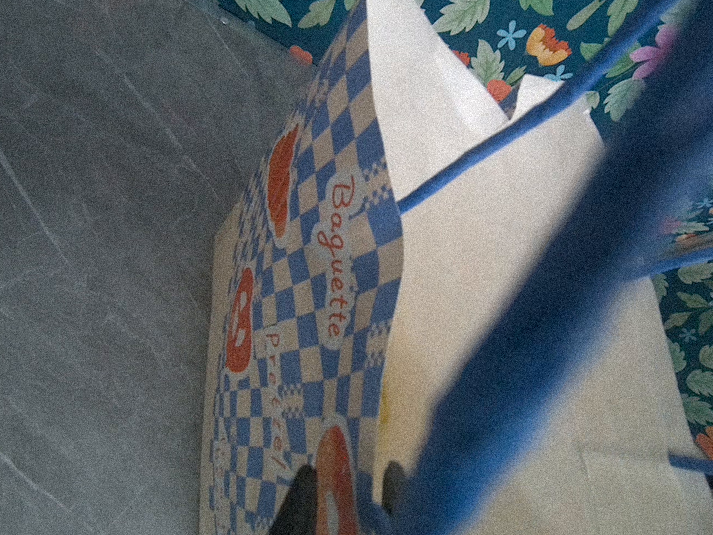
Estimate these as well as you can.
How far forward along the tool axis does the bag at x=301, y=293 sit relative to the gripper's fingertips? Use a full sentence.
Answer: Counting only the direction the gripper points, the bag at x=301, y=293 is ahead of the jaw tips by 57 mm.
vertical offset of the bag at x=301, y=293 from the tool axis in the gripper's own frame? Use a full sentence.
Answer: In the gripper frame, the vertical correction needed to align with the bag at x=301, y=293 is 21 mm up.
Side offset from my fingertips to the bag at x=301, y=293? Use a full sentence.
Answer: Compared with the fingertips, the bag at x=301, y=293 sits off to the side by 18 mm left.
